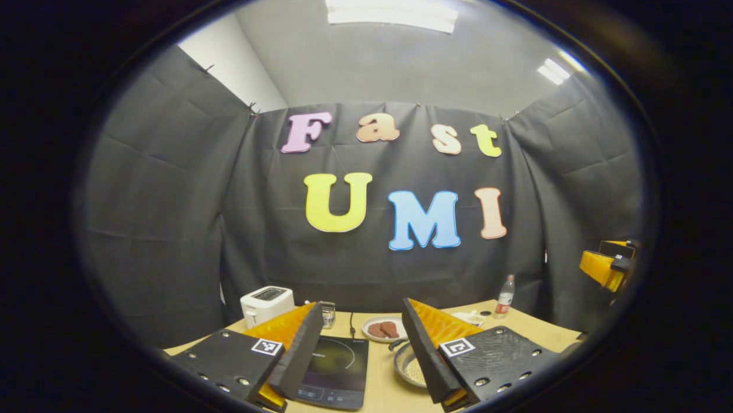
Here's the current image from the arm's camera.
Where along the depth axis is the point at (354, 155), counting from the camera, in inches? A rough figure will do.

40 in

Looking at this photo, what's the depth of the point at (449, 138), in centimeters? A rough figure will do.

105 cm

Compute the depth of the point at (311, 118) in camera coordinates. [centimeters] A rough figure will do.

108 cm

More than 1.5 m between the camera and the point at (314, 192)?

no

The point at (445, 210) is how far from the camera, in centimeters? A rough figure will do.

93 cm

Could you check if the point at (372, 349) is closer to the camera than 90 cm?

yes

